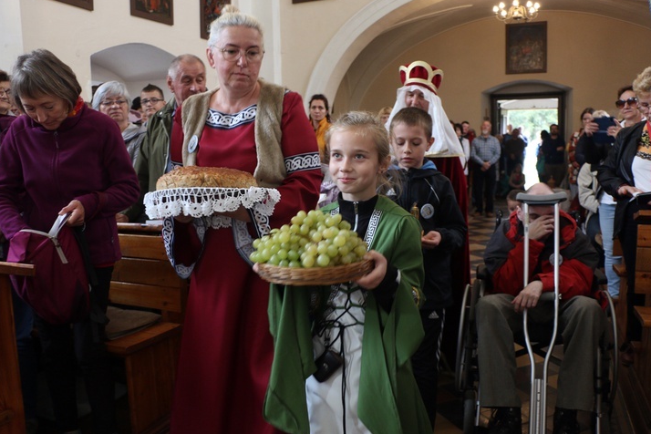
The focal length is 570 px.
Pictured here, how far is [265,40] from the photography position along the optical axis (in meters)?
10.0

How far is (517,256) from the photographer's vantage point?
2796mm

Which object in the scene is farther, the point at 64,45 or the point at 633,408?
the point at 64,45

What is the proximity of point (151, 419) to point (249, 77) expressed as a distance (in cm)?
171

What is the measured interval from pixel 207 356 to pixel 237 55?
1115 millimetres

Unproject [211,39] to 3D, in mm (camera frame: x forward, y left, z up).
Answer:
(2054, 409, 639)

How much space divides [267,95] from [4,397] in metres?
1.49

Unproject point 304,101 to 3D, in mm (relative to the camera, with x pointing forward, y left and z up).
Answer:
(10366, 373, 2095)

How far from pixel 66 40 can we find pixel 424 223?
6.23 metres

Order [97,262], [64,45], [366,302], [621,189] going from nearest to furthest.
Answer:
[366,302], [97,262], [621,189], [64,45]

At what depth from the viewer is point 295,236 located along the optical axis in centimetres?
163

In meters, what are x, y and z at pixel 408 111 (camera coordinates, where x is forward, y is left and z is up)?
(2.79, -0.40, 0.51)

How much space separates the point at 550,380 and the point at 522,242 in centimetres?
118

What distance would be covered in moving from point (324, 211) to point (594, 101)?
1523 cm

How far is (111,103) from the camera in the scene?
3.90m

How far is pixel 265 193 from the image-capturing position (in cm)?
184

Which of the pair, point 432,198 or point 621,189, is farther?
point 621,189

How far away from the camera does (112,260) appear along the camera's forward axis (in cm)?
245

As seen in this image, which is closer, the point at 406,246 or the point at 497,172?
the point at 406,246

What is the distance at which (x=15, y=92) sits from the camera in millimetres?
2196

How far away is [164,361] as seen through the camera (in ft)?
9.29

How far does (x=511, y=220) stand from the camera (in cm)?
288

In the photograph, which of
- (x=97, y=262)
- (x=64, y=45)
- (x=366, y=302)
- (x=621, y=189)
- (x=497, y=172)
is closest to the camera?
(x=366, y=302)
